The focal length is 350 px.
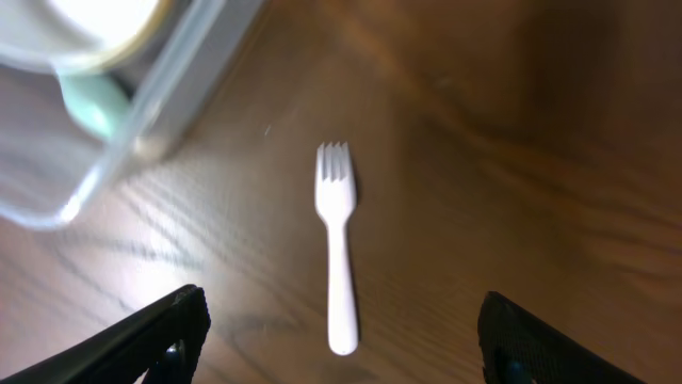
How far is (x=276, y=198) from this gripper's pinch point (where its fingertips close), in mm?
158

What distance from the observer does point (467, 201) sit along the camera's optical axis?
0.827ft

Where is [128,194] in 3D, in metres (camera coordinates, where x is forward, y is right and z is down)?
(0.237, -0.145, 0.003)

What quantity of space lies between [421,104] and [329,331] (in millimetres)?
179

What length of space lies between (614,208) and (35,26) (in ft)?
1.284

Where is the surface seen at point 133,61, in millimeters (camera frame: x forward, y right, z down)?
(221, -132, -83)

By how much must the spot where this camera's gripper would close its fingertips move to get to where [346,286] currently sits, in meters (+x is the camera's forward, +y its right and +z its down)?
(0.161, 0.007, 0.036)

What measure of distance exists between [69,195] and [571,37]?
36.0 centimetres

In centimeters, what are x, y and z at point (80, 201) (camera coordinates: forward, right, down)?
(23.6, -17.7, 0.7)

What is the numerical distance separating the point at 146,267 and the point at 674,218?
0.398 metres

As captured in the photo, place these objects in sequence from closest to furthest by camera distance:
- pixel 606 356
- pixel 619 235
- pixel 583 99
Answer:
1. pixel 583 99
2. pixel 619 235
3. pixel 606 356

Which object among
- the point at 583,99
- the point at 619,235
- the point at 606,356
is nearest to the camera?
the point at 583,99

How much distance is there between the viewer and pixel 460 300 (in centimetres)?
26.7

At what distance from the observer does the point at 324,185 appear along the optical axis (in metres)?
0.235

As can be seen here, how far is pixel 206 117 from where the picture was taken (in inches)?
9.10

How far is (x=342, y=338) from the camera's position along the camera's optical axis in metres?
0.261

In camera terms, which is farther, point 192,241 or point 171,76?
point 192,241

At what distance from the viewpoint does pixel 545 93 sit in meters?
0.240

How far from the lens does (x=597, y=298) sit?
273 millimetres

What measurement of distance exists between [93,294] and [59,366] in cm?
24.2

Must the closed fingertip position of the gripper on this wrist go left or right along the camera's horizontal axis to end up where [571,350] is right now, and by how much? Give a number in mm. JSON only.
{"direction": "right", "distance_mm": 43}

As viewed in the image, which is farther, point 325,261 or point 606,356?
point 606,356

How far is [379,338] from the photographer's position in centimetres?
26.9

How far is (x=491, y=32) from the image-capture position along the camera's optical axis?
0.230 metres

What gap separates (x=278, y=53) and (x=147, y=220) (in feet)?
0.480

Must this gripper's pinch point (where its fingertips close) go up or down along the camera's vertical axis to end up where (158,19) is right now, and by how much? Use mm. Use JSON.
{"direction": "up", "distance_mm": 113}

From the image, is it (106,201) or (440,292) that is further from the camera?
(440,292)
